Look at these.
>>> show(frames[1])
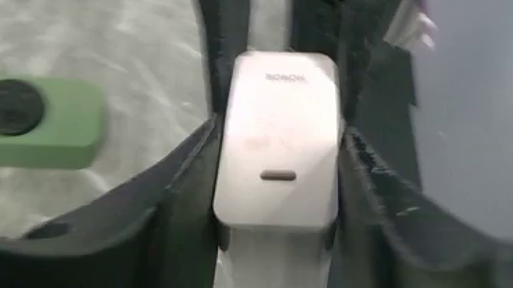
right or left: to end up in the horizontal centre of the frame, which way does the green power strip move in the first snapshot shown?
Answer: Right.
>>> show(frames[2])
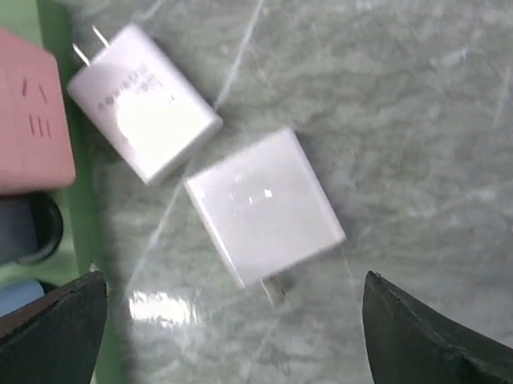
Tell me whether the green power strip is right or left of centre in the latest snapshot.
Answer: Left.
